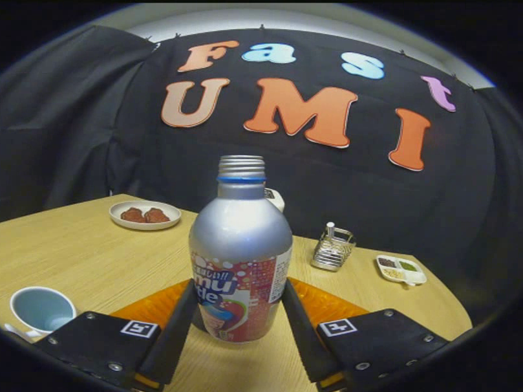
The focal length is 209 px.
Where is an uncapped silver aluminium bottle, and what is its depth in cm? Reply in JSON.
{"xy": [240, 253], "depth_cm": 10.6}
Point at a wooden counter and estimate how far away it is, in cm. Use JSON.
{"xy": [73, 259], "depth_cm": 28.7}
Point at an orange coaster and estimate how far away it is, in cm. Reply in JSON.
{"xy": [325, 305], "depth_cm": 10.0}
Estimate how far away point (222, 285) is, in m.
0.113
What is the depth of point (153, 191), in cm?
88.5
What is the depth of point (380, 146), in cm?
56.0
